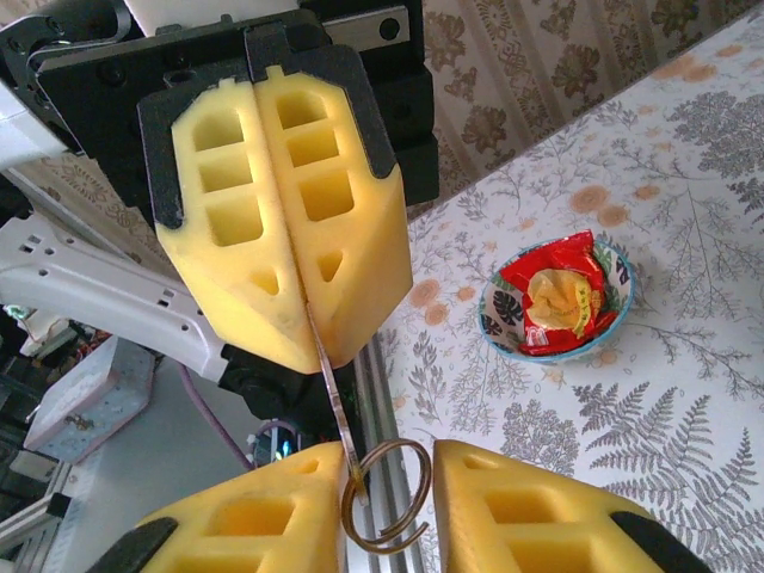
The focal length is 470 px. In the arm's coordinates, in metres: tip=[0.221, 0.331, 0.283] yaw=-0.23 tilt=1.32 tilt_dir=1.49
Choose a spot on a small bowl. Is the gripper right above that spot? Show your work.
Small bowl: at (503, 328)
Where the gripper would land: below the image
Offset right in the image ≈ -0.019 m
Offset up in the image ≈ 0.229 m
Image right, in the arm's axes = (cos(yaw), sin(yaw)) = (cos(-0.23), sin(-0.23)) = (0.974, -0.228)
Image up, in the arm's axes = (-sin(yaw), cos(yaw)) = (0.228, 0.974)
Move = offset right · image right + offset up · image up = -0.019 · (0.974, -0.228) + 0.229 · (0.228, 0.974) = (0.034, 0.227) m
Target = tip + move = (0.221, 0.331) + (0.034, 0.227) = (0.255, 0.558) m
Distance to move = √(0.034² + 0.227²) = 0.230 m
Lined up (within 0.02 m)? 0.230 ≥ 0.02, so no
